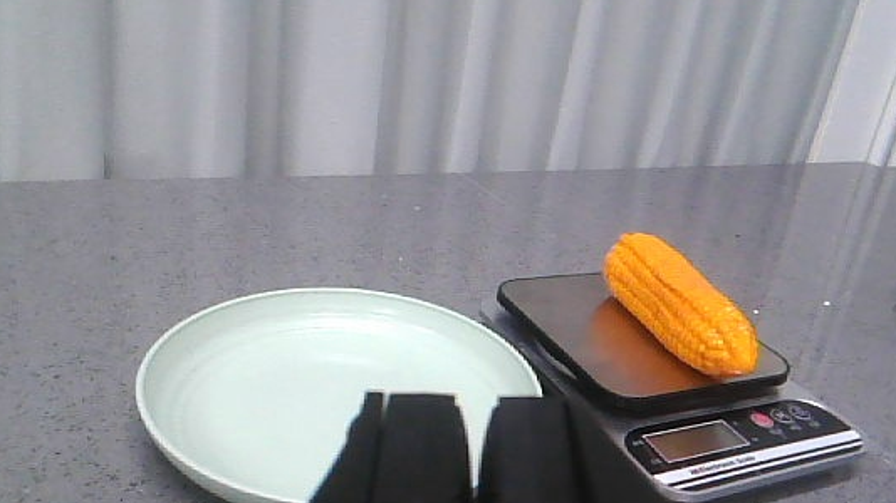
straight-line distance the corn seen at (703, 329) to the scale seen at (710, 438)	60 mm
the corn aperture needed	44 mm
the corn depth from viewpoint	449 mm
